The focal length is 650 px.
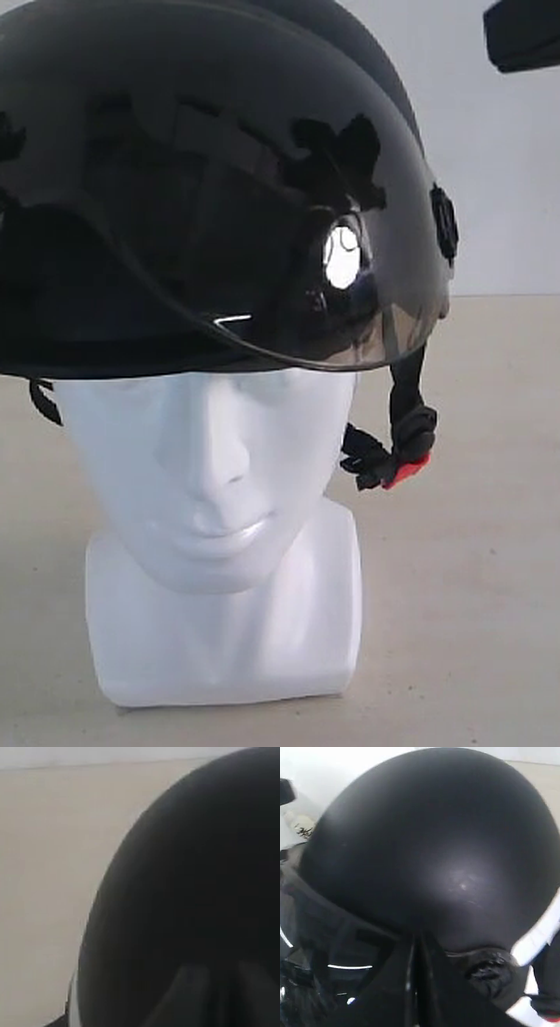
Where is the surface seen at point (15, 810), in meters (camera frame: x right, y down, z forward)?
(-0.132, -0.083, 0.729)

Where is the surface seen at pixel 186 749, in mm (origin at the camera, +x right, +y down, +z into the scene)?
(58, -175, 821)

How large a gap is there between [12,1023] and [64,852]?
206mm

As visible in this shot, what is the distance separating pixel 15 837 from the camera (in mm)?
704

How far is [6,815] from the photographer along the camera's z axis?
720mm

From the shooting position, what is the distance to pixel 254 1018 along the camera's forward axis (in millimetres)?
95

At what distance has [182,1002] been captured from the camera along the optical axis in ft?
0.328

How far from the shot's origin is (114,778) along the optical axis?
81.6 cm

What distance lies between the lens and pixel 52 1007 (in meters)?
0.596

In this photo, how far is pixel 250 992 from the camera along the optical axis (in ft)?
0.338

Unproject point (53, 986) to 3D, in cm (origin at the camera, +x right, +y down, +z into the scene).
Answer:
(-7.6, 8.9, 61.0)

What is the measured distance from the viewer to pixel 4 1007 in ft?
1.913

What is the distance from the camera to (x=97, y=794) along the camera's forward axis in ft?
2.580
